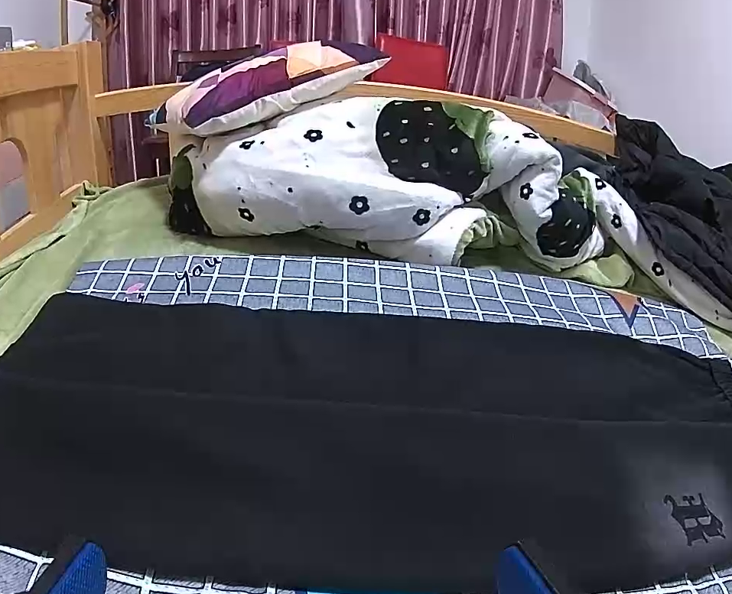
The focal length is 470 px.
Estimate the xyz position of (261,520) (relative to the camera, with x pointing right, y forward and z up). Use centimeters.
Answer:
(-6.7, 27.6, -14.4)

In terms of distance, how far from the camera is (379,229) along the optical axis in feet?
2.20

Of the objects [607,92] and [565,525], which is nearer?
[565,525]

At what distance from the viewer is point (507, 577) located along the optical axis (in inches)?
3.77

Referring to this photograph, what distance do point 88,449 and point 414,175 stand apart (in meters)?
0.54

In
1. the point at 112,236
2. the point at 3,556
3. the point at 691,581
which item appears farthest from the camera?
the point at 112,236

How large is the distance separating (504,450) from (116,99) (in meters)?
1.05

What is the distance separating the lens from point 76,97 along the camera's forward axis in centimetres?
85.5

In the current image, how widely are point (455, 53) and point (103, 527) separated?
2.53 m

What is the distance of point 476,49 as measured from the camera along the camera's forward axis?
7.285 ft

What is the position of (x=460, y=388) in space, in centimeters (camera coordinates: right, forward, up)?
(9.1, 44.3, -8.5)

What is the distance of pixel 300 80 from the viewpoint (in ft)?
2.28

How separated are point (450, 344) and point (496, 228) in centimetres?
29.7

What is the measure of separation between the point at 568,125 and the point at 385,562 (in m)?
1.13

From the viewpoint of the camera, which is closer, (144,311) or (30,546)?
(30,546)

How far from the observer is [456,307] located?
59.7 centimetres

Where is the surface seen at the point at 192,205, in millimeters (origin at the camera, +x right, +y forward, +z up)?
(-274, 726, 159)

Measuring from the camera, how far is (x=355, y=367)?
45.4 centimetres

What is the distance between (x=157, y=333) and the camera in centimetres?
47.1

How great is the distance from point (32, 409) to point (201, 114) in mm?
497

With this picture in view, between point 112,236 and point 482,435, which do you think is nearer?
point 482,435

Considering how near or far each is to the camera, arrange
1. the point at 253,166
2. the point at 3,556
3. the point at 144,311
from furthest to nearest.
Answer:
the point at 253,166
the point at 144,311
the point at 3,556

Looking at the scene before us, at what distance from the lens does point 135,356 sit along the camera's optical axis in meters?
0.43
